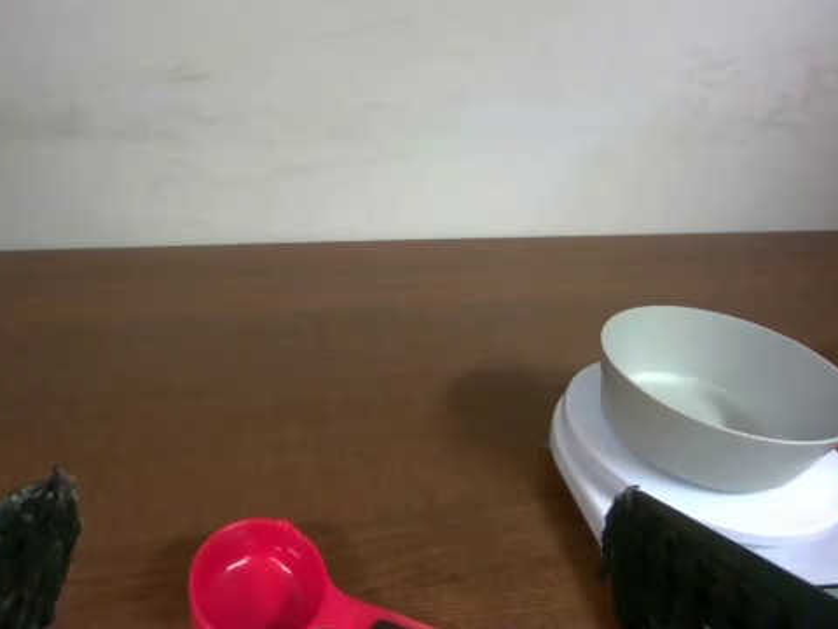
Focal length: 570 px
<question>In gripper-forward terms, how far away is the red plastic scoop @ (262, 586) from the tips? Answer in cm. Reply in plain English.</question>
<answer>In the gripper's forward direction, the gap from the tips to the red plastic scoop @ (262, 586) measures 10.5 centimetres.</answer>
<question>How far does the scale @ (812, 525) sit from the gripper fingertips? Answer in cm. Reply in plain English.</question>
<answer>Measured from the fingertips, the scale @ (812, 525) is 29.3 centimetres away.</answer>
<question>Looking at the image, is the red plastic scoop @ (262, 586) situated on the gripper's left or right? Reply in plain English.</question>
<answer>In this image, the red plastic scoop @ (262, 586) sits on the gripper's left.</answer>
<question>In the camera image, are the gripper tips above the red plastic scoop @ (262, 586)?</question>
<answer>Yes.</answer>
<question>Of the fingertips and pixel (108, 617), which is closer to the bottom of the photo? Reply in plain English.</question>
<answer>Pixel (108, 617) is nearer the bottom of the photo than the fingertips.</answer>
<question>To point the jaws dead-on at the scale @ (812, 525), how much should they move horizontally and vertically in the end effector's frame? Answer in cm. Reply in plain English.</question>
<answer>Aligning the claw with the scale @ (812, 525) in gripper coordinates takes 22.4 centimetres right and 13.8 centimetres down.</answer>
